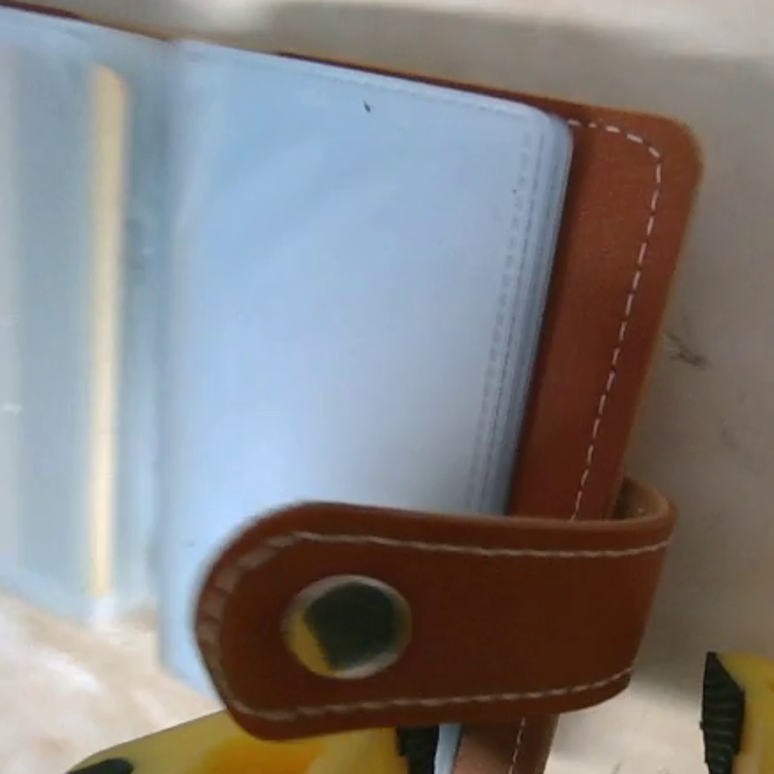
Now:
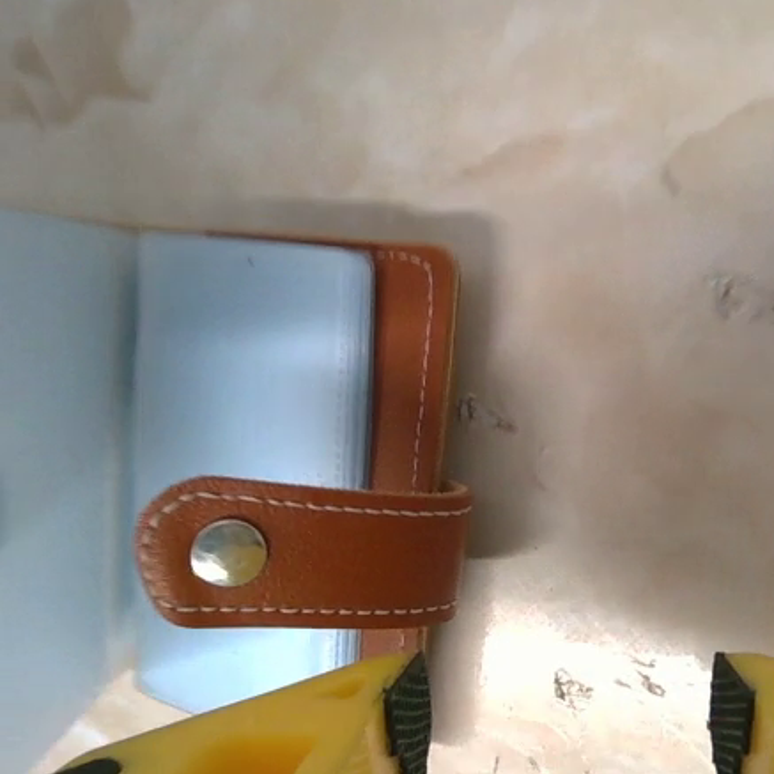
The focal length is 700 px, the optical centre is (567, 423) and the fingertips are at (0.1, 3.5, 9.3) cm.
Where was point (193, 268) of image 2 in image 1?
[268, 105]
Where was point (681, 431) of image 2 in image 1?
out of view
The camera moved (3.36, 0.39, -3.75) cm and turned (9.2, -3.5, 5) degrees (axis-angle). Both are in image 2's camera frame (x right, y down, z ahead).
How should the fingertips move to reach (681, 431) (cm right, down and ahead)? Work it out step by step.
Same point in image 1: out of view, so can't triangulate
Depth ≈ 11.8 cm
Right of the camera = (x - centre x) × depth / focal length = (681 - 567) × 11.8 / 700 = 1.9 cm
Down from the camera = (y - centre y) × depth / focal length = (431 - 423) × 11.8 / 700 = 0.1 cm
Offset = (right, down, depth) - fingertips = (1.9, 0.1, 11.8) - (0.1, 3.5, 9.3) = (1.8, -3.4, 2.5) cm
If I closed now, would that point be between the fingertips? no
